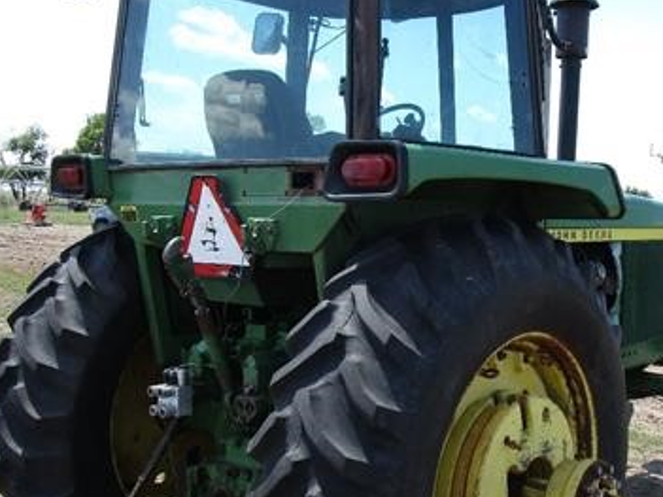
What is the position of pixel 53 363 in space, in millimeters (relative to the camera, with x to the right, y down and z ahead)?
(-955, 398, 3354)

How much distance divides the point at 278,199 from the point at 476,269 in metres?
0.66

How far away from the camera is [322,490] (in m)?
2.38

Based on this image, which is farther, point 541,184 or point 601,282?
point 601,282

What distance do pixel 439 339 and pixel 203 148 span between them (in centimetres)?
124

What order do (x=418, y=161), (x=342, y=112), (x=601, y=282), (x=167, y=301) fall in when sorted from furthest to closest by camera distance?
(x=601, y=282), (x=167, y=301), (x=342, y=112), (x=418, y=161)

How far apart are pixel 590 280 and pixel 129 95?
6.01 ft

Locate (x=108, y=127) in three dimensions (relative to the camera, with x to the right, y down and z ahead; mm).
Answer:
(-844, -459, 3697)

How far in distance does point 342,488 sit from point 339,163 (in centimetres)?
84

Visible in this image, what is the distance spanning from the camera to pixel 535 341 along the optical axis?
120 inches

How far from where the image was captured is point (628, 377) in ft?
17.0

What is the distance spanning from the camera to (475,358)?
2.64 m

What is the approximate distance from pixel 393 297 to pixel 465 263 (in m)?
0.27

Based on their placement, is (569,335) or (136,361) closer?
(569,335)

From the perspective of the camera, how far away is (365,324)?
249 cm

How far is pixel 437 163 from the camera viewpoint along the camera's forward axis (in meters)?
2.59

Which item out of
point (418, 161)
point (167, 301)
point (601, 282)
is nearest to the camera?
point (418, 161)

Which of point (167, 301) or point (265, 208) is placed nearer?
point (265, 208)

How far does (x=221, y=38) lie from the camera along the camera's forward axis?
3428mm

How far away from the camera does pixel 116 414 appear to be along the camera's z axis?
3676 mm

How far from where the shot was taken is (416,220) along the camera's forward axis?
9.78 feet

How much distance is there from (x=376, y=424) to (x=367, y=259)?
484 mm

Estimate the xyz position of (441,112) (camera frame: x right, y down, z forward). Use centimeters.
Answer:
(38, -46, 327)
